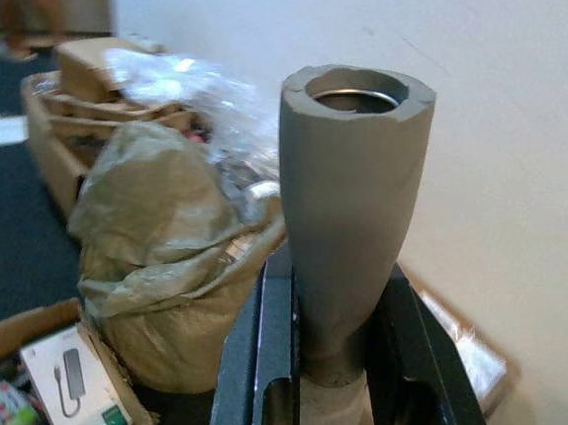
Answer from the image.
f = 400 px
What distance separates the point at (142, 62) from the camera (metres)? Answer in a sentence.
In camera coordinates, the point at (142, 62) has a depth of 1.042 m.
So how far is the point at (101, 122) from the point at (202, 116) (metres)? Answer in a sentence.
From the point at (101, 122) to the point at (202, 116) it is 0.232 m.
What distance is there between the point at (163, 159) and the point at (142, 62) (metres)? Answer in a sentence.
The actual distance between the point at (163, 159) and the point at (142, 62) is close to 0.463 m.
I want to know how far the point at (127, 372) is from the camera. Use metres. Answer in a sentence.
The point at (127, 372) sits 0.778 m from the camera.
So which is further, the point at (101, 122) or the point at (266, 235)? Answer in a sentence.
Between the point at (101, 122) and the point at (266, 235), the more distant from the lens is the point at (101, 122).
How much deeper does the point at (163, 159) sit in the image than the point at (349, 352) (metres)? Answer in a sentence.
In this image, the point at (163, 159) is behind the point at (349, 352) by roughly 0.638 m.
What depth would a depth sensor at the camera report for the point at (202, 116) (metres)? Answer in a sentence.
The distance between the lens and the point at (202, 116) is 0.976 m.
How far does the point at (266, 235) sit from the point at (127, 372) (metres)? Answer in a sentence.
Taking depth into account, the point at (127, 372) and the point at (266, 235) are 0.380 m apart.
